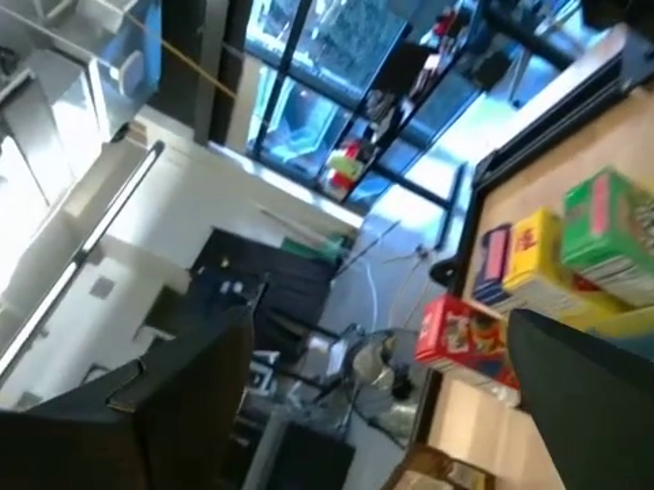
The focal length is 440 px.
Input: To look directly at the red box @ [462, 338], should a person sharing the camera's viewpoint turn left or right?
a) left
b) right
Output: b
Input: Going by the picture, should the red box @ [462, 338] be shifted right or left to make it less off-centre?
a) right
b) left
Output: b
